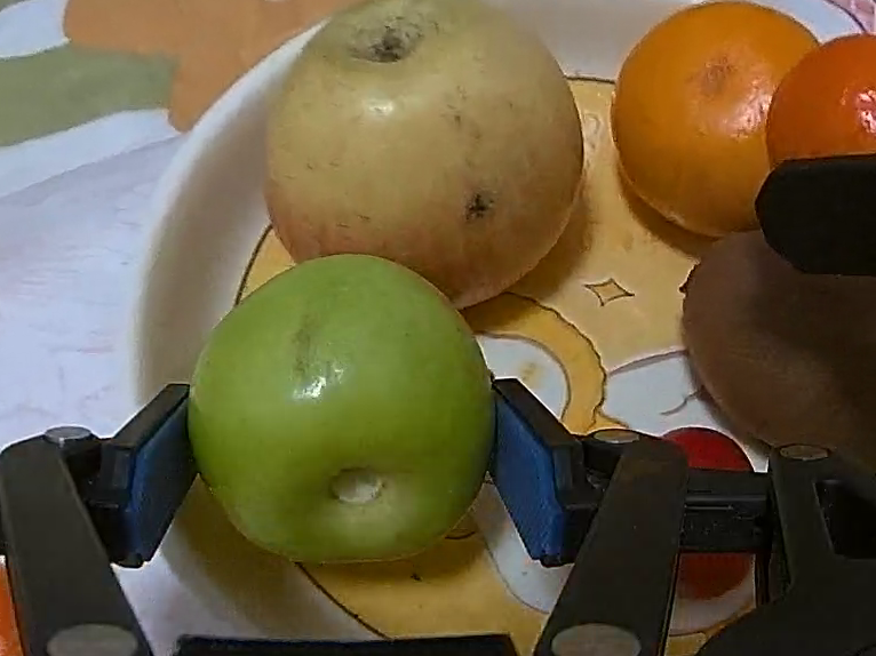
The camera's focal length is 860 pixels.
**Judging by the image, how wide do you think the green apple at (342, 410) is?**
about 0.049 metres

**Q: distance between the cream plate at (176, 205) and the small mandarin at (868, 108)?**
about 0.146 metres

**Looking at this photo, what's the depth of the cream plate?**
about 0.196 metres

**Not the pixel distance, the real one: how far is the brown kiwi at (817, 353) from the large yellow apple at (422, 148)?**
about 0.090 metres

